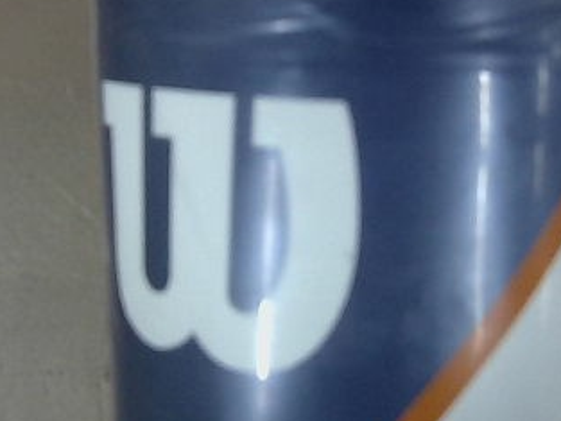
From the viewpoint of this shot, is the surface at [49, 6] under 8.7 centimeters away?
nope
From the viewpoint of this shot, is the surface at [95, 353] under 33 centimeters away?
yep
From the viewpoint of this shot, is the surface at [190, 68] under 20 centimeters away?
yep
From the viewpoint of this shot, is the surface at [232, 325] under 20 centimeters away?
yep
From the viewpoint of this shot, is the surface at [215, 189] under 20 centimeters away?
yep
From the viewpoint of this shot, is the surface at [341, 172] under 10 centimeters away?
yep
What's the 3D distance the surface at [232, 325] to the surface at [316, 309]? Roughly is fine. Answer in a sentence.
The surface at [232, 325] and the surface at [316, 309] sit about 1 centimeter from each other.
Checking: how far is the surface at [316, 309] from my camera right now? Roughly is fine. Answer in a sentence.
In camera coordinates, the surface at [316, 309] has a depth of 9 centimeters.
